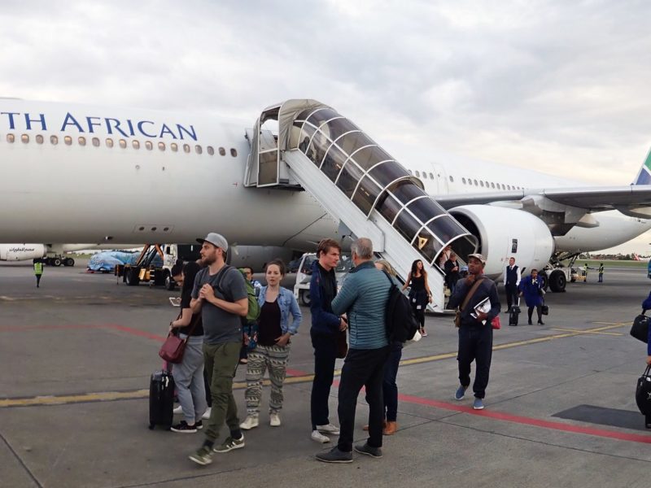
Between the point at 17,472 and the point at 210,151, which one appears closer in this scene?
the point at 17,472

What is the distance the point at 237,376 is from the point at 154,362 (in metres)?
1.23

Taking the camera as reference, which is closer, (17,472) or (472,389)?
(17,472)

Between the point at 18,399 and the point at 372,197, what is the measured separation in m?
8.32

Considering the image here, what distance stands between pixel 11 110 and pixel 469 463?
1133 cm

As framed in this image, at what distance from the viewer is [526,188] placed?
23.8m

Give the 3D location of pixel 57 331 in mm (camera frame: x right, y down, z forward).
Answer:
(-4251, 1387, 10008)

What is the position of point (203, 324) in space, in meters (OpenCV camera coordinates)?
(-0.90, 0.59, 4.65)

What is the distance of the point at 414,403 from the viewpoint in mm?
6191

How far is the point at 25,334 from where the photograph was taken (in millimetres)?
9562

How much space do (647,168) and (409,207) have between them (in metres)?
19.9

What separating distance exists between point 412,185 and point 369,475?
926 cm

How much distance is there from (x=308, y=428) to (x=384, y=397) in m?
0.69

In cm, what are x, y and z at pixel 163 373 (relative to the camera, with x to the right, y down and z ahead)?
(-135, 108, 526)

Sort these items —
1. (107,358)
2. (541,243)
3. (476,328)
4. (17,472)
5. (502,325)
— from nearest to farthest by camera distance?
(17,472)
(476,328)
(107,358)
(502,325)
(541,243)

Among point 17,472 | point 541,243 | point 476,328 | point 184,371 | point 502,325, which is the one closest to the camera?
point 17,472

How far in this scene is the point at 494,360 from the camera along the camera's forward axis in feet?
27.9

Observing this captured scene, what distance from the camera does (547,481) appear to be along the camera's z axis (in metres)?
4.09

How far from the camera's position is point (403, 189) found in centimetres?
1279

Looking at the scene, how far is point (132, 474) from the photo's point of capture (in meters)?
4.07

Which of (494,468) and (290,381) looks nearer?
(494,468)

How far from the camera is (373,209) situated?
1277 cm

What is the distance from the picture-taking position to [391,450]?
476 cm
